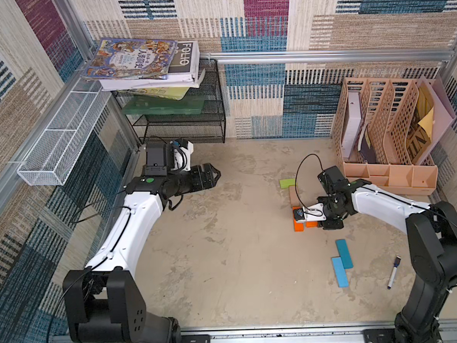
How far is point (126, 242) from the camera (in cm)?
47.7
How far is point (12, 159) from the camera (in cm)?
65.1
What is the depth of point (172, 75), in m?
0.810
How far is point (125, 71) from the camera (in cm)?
79.0
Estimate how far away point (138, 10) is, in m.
0.846
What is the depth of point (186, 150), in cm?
77.7
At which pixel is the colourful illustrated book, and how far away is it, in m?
(111, 57), 0.834 m
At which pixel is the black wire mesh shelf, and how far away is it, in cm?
(194, 113), 96.1 cm
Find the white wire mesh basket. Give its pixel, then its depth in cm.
(50, 162), 71.1 cm
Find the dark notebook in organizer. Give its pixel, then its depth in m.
(369, 156), 1.118 m
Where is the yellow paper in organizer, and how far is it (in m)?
(427, 123), 0.922 m
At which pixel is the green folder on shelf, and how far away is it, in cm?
(145, 104), 99.5 cm
